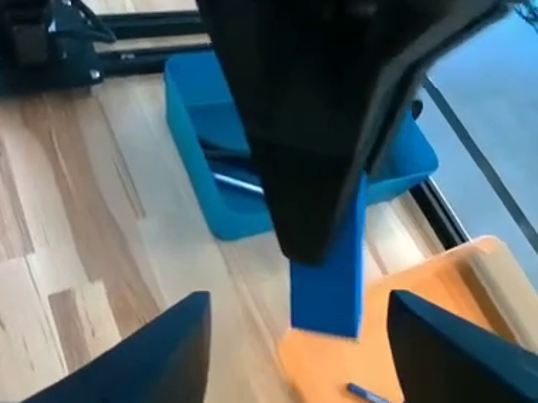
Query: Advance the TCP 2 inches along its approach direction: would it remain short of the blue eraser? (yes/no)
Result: no
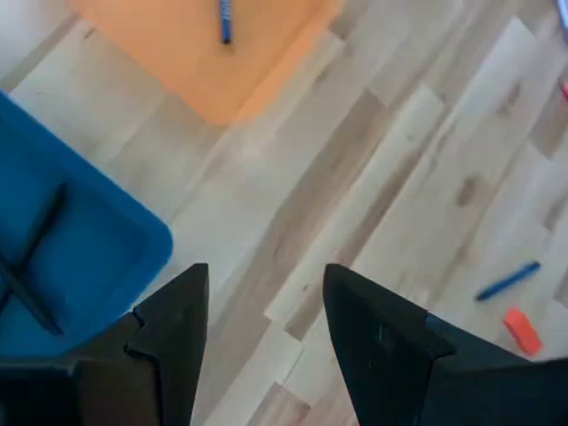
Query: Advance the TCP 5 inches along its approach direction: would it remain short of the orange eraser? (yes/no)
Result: yes
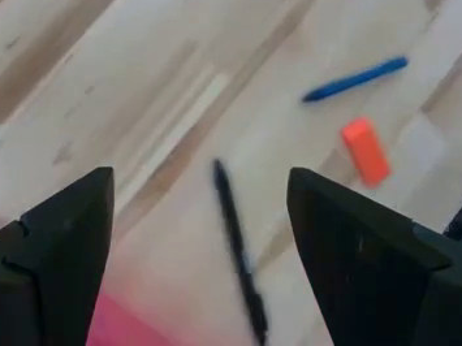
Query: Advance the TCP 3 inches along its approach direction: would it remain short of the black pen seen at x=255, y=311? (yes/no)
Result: yes
